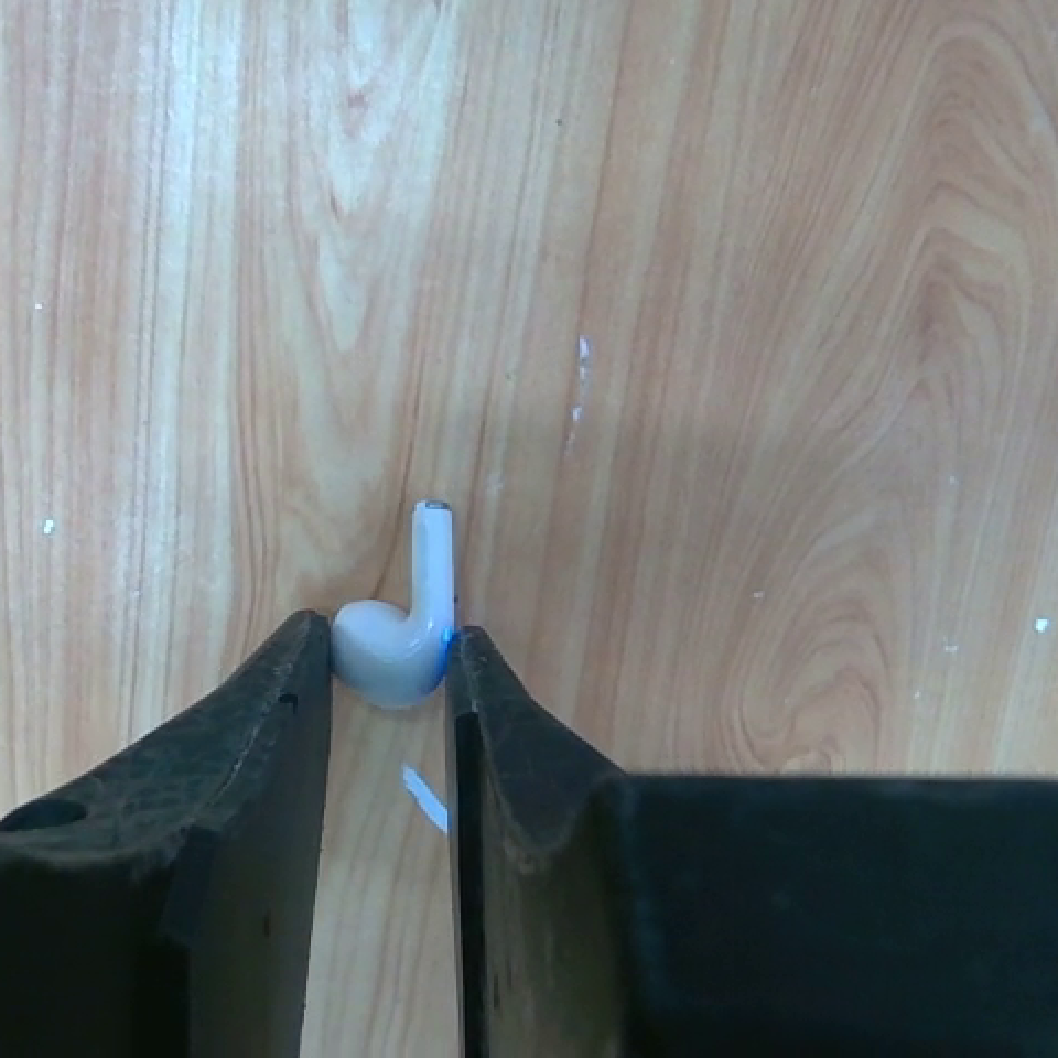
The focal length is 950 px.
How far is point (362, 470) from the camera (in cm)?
14.7
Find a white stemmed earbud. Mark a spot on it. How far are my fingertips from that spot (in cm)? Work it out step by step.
Where the fingertips would meet: pixel (386, 638), depth ≈ 14.9 cm
White stemmed earbud: pixel (384, 640), depth ≈ 14.6 cm
Ahead = object depth - fingertip depth = 14.6 - 14.9 = -0.3 cm
Right of the fingertips ≈ 0.0 cm
Down from the fingertips ≈ 0.0 cm
Straight-line distance = √(ahead² + right² + down²) = √((-0.3)² + 0.0² + 0.0²) = 0.3 cm
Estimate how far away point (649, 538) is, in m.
0.152
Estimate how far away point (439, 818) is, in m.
0.161
